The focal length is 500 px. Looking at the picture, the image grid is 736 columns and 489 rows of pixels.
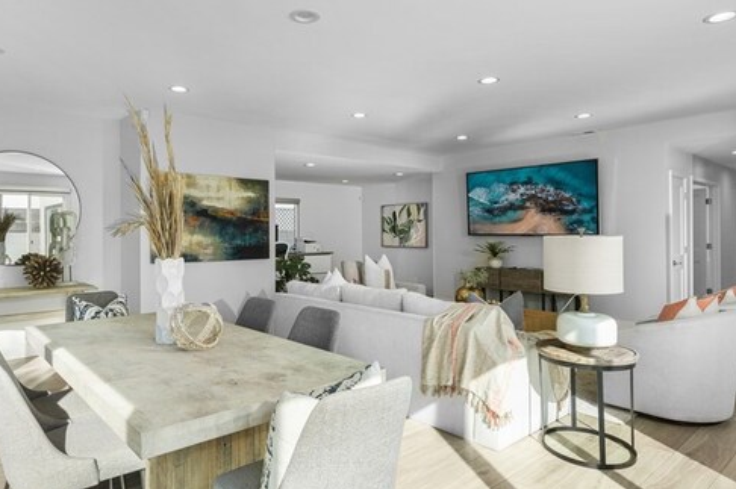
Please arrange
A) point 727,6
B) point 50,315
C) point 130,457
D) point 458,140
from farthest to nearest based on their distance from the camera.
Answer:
1. point 458,140
2. point 50,315
3. point 727,6
4. point 130,457

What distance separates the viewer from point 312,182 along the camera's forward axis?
32.4ft

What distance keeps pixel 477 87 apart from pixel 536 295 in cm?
366

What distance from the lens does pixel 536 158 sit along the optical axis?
22.2 feet

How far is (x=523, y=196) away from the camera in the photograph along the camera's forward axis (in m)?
6.88

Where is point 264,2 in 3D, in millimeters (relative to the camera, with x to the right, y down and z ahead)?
(-535, -1240, 2554)

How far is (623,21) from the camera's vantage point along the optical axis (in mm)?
2983

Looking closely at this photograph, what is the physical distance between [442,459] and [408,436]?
0.34m

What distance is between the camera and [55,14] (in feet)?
8.53

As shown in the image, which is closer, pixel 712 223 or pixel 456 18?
pixel 456 18

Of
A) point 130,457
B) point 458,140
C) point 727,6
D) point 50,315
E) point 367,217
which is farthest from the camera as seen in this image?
point 367,217

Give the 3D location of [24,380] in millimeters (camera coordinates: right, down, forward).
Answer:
(-2789, 1109, 3882)

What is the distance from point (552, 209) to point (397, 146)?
85.4 inches

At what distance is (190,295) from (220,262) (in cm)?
47

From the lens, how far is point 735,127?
530 cm

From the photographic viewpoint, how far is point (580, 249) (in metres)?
2.87

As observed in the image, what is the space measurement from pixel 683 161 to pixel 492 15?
4637mm

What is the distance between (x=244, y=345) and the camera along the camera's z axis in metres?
2.20

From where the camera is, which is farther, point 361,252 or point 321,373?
point 361,252

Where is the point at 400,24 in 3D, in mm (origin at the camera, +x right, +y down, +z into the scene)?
(179, -1253, 2907)

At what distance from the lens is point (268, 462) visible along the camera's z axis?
1.28m

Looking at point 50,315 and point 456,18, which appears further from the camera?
point 50,315

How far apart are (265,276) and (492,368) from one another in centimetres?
323
